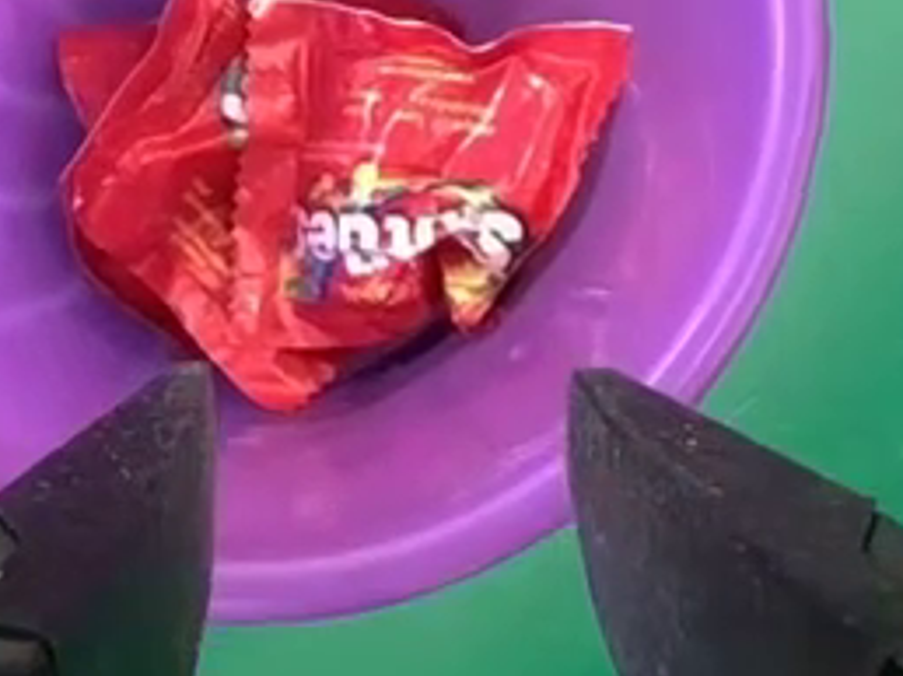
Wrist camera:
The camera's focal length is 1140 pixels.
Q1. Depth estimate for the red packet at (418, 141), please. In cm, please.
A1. roughly 21.5cm

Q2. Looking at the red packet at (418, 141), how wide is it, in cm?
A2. roughly 6.7cm

